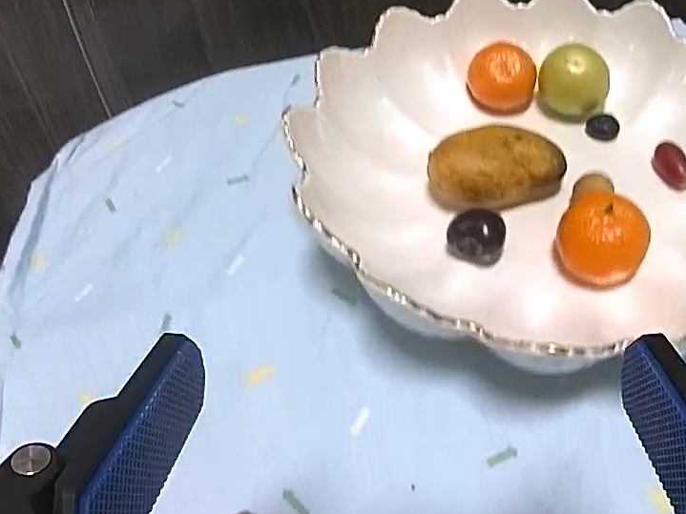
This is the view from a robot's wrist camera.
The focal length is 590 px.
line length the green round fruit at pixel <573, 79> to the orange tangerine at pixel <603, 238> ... 13 centimeters
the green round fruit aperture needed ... 5 centimeters
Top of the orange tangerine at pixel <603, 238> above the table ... 4 centimeters
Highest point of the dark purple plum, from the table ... 3 centimeters
